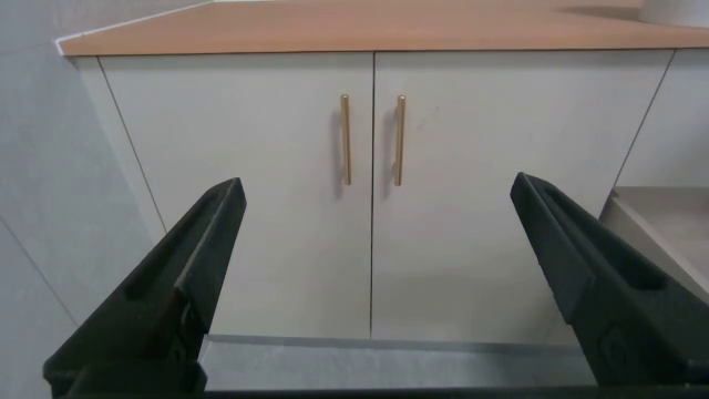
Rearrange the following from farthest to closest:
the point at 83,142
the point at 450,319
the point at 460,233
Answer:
1. the point at 450,319
2. the point at 460,233
3. the point at 83,142

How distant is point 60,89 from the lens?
0.500 meters

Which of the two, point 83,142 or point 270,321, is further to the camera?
point 270,321

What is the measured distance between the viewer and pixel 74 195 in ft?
1.730

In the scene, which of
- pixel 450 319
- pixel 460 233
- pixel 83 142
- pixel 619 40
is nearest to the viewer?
pixel 619 40

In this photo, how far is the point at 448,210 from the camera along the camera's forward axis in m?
0.635

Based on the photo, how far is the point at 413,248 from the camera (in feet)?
2.269

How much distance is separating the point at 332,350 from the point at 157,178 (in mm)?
599

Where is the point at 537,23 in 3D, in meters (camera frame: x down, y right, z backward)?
(-0.269, 0.274, -0.533)

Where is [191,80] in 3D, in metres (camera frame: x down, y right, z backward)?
(-0.179, -0.237, -0.521)

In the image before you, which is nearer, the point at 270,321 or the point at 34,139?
the point at 34,139

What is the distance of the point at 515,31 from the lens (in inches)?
19.37

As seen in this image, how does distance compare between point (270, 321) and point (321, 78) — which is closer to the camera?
point (321, 78)

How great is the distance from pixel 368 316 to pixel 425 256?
0.217 metres

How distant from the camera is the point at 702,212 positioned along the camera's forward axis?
2.029 feet

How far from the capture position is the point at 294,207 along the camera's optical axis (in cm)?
64.5

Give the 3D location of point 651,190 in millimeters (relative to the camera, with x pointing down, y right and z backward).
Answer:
(-23, 500, -598)

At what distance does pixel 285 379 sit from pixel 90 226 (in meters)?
0.565

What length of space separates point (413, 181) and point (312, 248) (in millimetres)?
239

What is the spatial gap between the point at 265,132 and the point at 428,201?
294mm

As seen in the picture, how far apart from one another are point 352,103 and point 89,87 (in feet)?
1.306

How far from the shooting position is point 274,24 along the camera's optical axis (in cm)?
56.9

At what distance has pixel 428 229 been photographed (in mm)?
663
